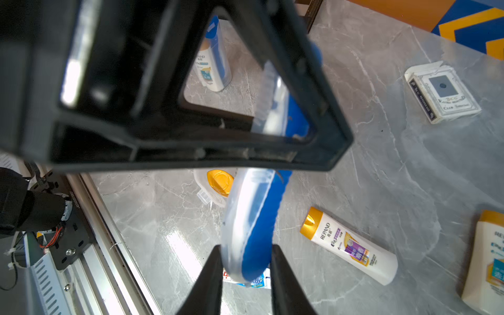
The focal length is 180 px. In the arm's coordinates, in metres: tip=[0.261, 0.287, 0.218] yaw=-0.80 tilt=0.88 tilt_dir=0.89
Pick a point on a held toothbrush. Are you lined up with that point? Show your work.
Held toothbrush: at (253, 218)
Where the gripper would land if lowered vertically: (247, 254)
Gap right in the image ~ 0.006 m
Gap up in the image ~ 0.015 m
Image right, in the arm's axes = (cos(yaw), sin(yaw)) = (cos(-0.80), sin(-0.80)) = (0.697, -0.717)
Image up, in the arm's axes = (-sin(yaw), cos(yaw)) = (0.717, 0.697)
Move = gap right * image right + gap up * image up = 0.006 * (0.697, -0.717) + 0.015 * (0.717, 0.697) = (0.015, 0.006) m
Target = tip + move = (0.261, 0.287) + (0.015, 0.006) = (0.276, 0.293) m
Distance to move = sqrt(0.015**2 + 0.006**2) = 0.016 m
Lined up (within 0.02 m)? 0.016 < 0.02, so yes
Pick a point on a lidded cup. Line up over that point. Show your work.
Lidded cup: at (215, 62)
Where the gripper would land if lowered vertically: (247, 254)
Gap right in the image ~ -0.082 m
Gap up in the image ~ 0.290 m
Image right, in the arm's axes = (cos(yaw), sin(yaw)) = (cos(-0.80), sin(-0.80)) = (0.697, -0.717)
Image up, in the arm's axes = (-sin(yaw), cos(yaw)) = (0.717, 0.697)
Move = gap right * image right + gap up * image up = -0.082 * (0.697, -0.717) + 0.290 * (0.717, 0.697) = (0.151, 0.261) m
Target = tip + move = (0.261, 0.287) + (0.151, 0.261) = (0.412, 0.548) m
Distance to move = sqrt(0.151**2 + 0.261**2) = 0.302 m
Lined up to begin with (within 0.02 m)? 0.302 >= 0.02, so no
